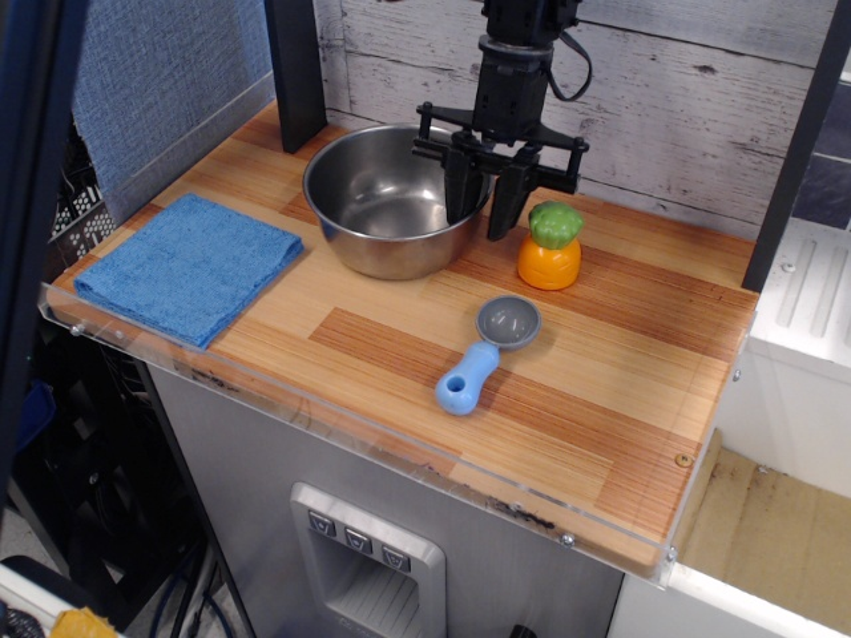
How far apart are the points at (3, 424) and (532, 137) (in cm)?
33.1
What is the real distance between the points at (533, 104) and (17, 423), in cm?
34.9
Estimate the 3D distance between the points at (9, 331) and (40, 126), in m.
0.046
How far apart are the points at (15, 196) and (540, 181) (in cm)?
33.3
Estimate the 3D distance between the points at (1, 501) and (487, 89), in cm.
33.6
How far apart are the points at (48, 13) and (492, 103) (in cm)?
31.1
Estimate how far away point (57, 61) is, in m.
0.172
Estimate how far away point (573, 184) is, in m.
0.459
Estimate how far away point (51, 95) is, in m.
0.173
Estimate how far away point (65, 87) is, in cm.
17.6
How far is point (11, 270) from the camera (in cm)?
17.7
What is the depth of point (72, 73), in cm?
17.6
